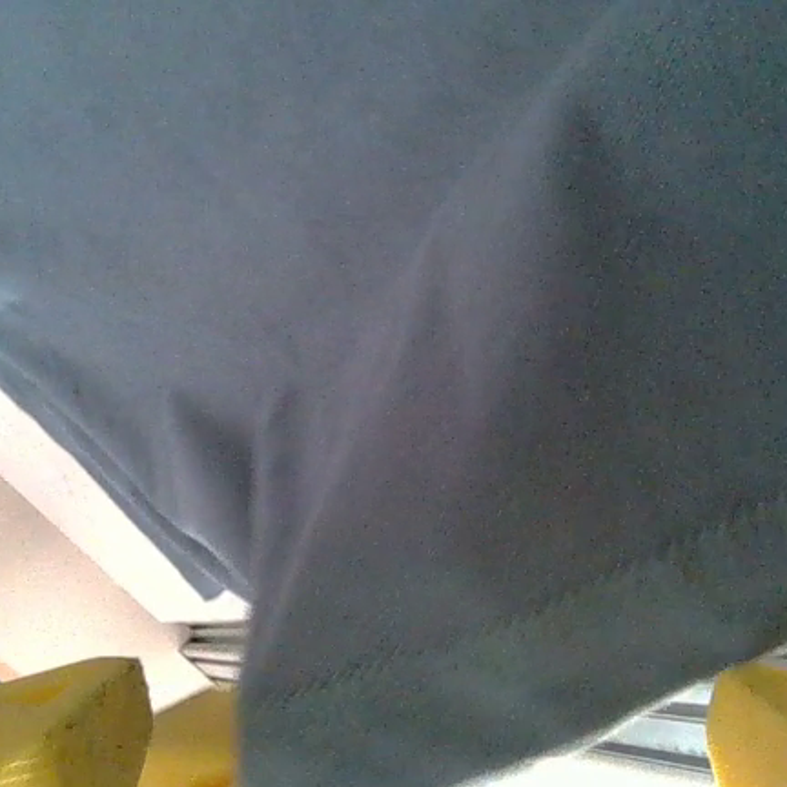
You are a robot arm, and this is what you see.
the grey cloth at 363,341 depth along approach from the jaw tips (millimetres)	93
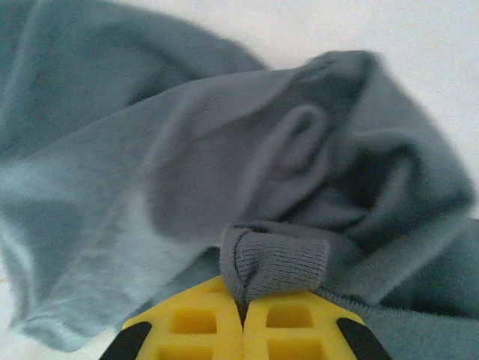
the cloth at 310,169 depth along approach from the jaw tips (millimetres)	55
